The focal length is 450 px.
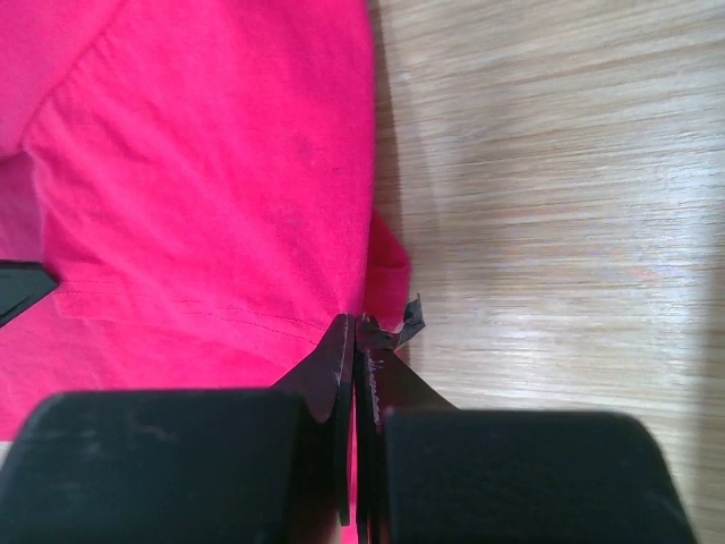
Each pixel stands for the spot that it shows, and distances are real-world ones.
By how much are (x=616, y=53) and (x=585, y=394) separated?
0.12 meters

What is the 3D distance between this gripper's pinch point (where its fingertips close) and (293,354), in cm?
6.2

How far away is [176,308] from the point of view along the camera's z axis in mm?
218

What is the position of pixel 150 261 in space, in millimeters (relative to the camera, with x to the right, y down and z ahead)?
(-104, -5, 215)

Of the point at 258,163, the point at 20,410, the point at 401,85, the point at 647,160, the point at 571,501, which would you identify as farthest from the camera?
the point at 20,410

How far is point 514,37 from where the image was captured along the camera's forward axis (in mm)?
134

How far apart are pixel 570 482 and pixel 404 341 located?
0.15 m

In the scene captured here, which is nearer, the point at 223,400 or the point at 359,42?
the point at 223,400

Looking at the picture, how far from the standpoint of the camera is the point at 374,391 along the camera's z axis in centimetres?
8.2

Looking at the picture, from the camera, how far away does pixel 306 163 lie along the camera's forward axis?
6.71 inches

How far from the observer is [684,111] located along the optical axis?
0.406 feet

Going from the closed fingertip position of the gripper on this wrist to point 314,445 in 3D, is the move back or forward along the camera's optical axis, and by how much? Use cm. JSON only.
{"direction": "back", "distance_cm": 10.4}

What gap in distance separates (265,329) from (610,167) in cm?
14.9

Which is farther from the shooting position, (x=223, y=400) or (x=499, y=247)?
(x=499, y=247)

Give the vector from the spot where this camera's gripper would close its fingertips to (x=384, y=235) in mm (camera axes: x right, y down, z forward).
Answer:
(11, -32, 22)

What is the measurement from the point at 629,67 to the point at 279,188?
124 mm

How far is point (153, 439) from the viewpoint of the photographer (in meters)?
0.03

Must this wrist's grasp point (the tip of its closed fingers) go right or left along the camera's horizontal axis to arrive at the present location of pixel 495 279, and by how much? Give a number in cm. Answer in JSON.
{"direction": "right", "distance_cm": 5.1}

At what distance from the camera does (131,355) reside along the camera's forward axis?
0.26 m

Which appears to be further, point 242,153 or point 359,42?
point 242,153

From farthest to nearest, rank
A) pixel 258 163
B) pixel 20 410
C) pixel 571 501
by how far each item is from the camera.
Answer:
pixel 20 410, pixel 258 163, pixel 571 501

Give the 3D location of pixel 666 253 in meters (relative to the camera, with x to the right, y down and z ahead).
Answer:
(0.095, -0.006, 0.137)

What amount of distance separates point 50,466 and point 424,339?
0.524 feet

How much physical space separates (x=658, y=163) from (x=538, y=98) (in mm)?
40

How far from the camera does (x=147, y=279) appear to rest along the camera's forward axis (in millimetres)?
218

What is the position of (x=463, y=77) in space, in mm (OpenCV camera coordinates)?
(32, -63, 143)

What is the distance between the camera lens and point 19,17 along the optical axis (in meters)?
0.20
